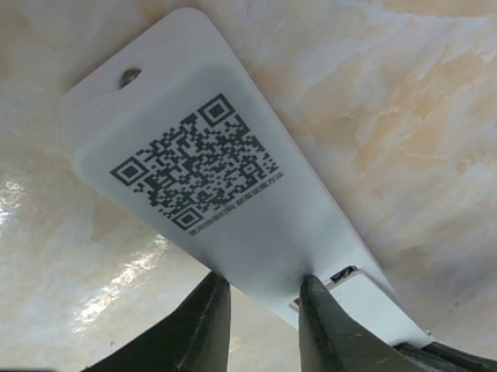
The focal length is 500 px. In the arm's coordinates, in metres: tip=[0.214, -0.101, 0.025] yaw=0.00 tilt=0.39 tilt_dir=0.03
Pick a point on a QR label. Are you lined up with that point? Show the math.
QR label: pixel (204, 168)
Going straight down, the gripper lands at: (261, 287)
Gap right in the picture ≈ -0.014 m
Gap up in the picture ≈ 0.057 m
Picture right, in the arm's axes = (cos(yaw), sin(yaw)) = (cos(0.00), sin(0.00)) = (1.000, 0.000)
Picture up, in the arm's axes = (-sin(yaw), cos(yaw)) = (0.000, 1.000)
Move = gap right × picture right + gap up × picture up = -0.014 × (1.000, 0.000) + 0.057 × (0.000, 1.000) = (-0.014, 0.057) m
New position = tip + move = (0.214, -0.101) + (-0.014, 0.057) = (0.200, -0.044) m
Distance to move = √((-0.014)² + 0.057²) = 0.059 m
Lined up (within 0.02 m)? 0.059 ≥ 0.02, so no
